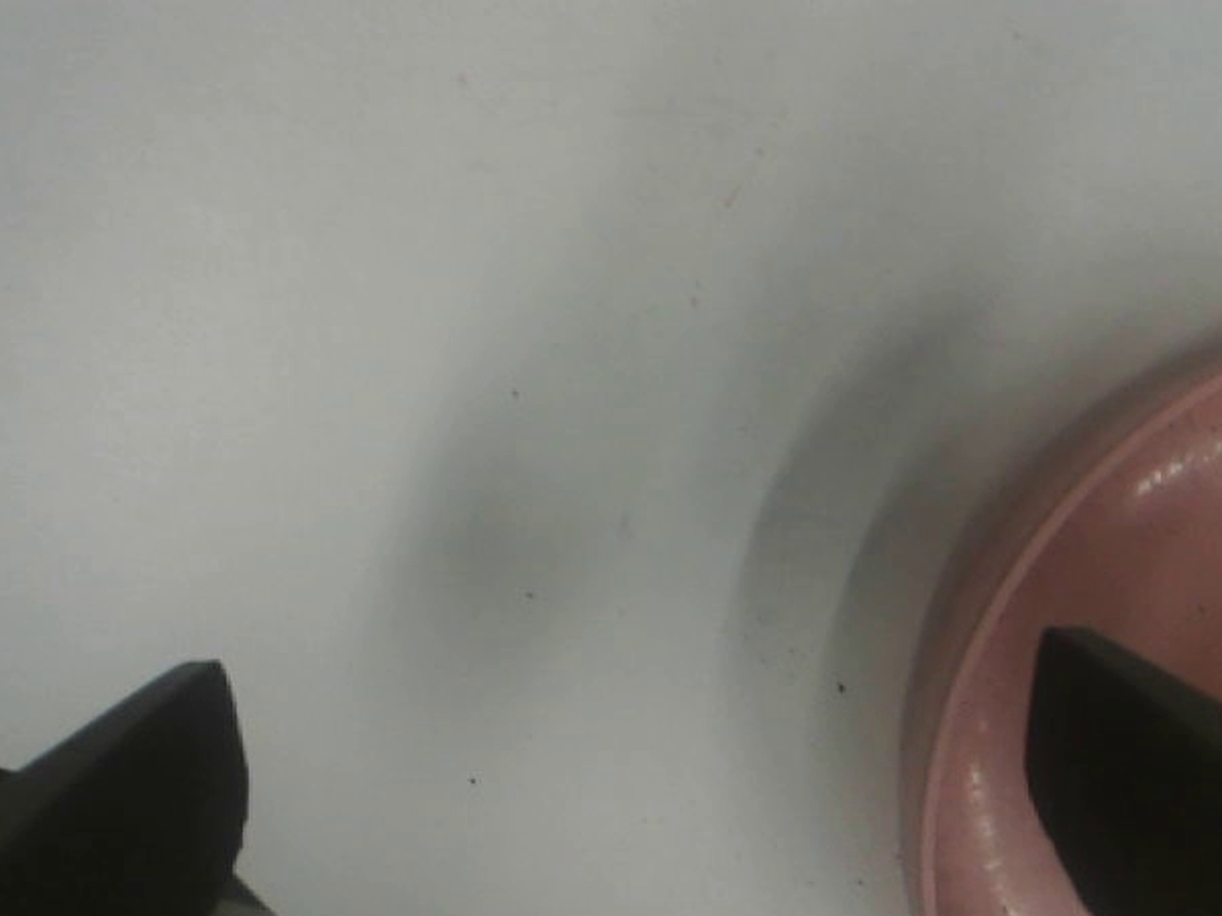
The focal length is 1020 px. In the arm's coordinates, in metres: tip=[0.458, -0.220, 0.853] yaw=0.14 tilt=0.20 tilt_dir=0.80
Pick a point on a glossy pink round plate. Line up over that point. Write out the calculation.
Glossy pink round plate: at (1133, 535)
Where the gripper would land: (532, 493)
Error right in the picture ≈ 0.133 m
Error up in the picture ≈ -0.013 m
Picture right, in the arm's axes = (cos(yaw), sin(yaw)) = (cos(0.14), sin(0.14)) = (0.990, 0.140)
Picture up, in the arm's axes = (-sin(yaw), cos(yaw)) = (-0.140, 0.990)
Move = error right * picture right + error up * picture up = 0.133 * (0.990, 0.140) + (-0.013) * (-0.140, 0.990) = (0.133, 0.006) m
Goal = tip + move = (0.458, -0.220) + (0.133, 0.006) = (0.591, -0.214) m
Length of the move = sqrt(0.133^2 + 0.006^2) = 0.133 m
Lined up before the move (within 0.02 m)? 0.133 >= 0.02, so no
